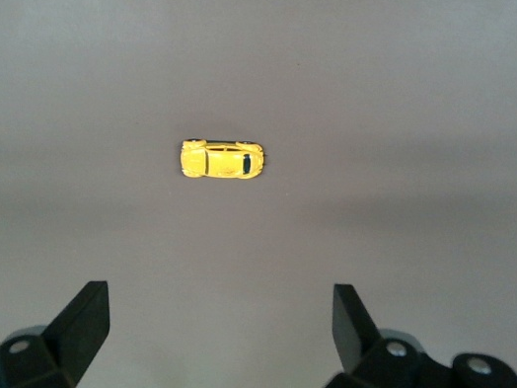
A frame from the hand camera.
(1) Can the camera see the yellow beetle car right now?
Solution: Yes.
